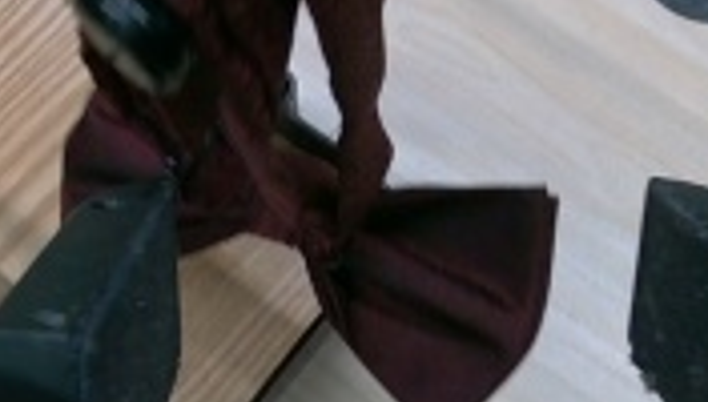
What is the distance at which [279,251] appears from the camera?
25.7 cm

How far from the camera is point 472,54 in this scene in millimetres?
294

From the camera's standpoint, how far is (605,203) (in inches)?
10.88

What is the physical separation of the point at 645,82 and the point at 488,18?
56 mm

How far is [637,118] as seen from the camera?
287mm

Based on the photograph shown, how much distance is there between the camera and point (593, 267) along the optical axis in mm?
269

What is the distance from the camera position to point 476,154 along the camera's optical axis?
0.282m

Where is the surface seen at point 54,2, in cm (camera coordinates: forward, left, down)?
(28.7, 10.0, -6.6)

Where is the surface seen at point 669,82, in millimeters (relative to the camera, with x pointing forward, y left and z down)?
(292, -105, -40)

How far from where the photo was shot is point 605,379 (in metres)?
0.258

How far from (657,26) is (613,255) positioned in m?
0.085

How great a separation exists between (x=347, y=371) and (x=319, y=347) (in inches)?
0.42

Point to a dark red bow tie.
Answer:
(368, 231)

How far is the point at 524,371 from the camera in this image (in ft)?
0.845
